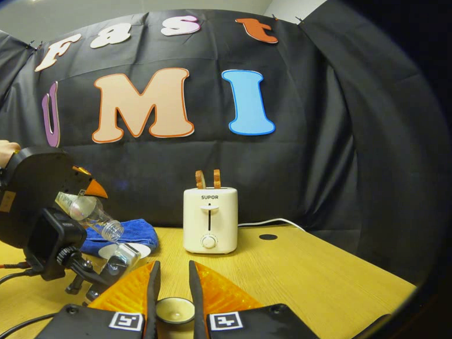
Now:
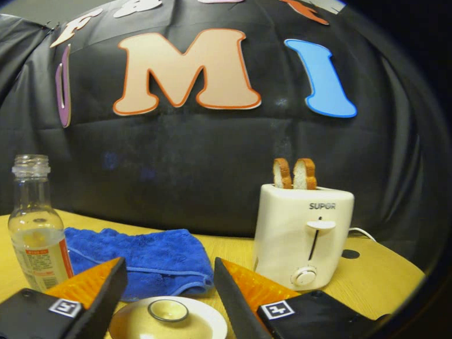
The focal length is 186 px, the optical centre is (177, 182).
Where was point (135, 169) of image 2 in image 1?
[108, 180]
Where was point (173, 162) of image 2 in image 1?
[134, 175]
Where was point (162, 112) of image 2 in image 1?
[126, 140]
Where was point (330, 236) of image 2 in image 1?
[219, 214]
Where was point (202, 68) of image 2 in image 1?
[154, 106]
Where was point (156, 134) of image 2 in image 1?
[122, 156]
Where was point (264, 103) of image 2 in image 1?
[196, 131]
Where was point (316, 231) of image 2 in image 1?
[208, 211]
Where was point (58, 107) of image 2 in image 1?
[45, 130]
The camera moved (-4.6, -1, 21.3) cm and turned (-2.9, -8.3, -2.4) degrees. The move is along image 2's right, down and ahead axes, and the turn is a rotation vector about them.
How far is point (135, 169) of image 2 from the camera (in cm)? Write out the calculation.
Same point in image 1: (108, 180)
Lens distortion: small
With the camera's turn undone = (108, 180) rotated by (2.9, 8.3, 2.4) degrees = (137, 169)
Disparity in x = 137 - 135 = 2 px, too small to triangulate
Estimated depth ≈ 50.4 cm
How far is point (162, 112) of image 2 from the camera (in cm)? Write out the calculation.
Same point in image 1: (126, 140)
Lens distortion: too large to triangulate
Estimated depth ≈ 44.7 cm
